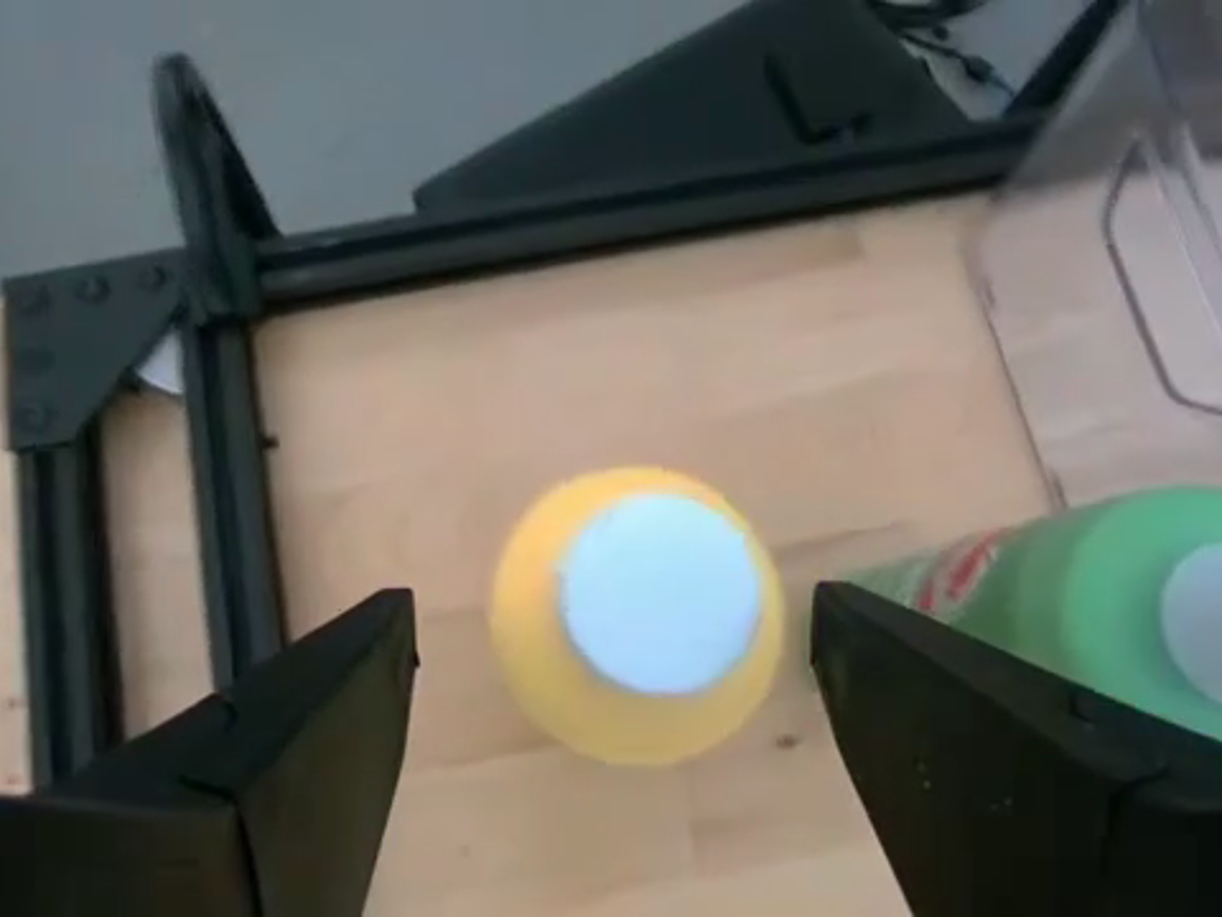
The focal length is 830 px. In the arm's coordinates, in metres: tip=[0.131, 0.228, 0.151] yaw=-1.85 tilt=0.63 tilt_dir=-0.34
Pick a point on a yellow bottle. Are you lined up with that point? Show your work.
Yellow bottle: pixel (640, 615)
Going straight down, the gripper lands at: (607, 610)
Error right in the picture: about 0.003 m
Error up in the picture: about -0.001 m
Picture right, in the arm's axes = (cos(yaw), sin(yaw)) = (cos(-1.85), sin(-1.85)) = (-0.276, -0.961)
Picture up, in the arm's axes = (-sin(yaw), cos(yaw)) = (0.961, -0.276)
Move = error right * picture right + error up * picture up = 0.003 * (-0.276, -0.961) + (-0.001) * (0.961, -0.276) = (-0.002, -0.003) m
Goal = tip + move = (0.131, 0.228) + (-0.002, -0.003) = (0.129, 0.225) m
Distance to move = sqrt((-0.002)^2 + (-0.003)^2) = 0.004 m
Lined up (within 0.02 m)? 0.004 < 0.02, so yes
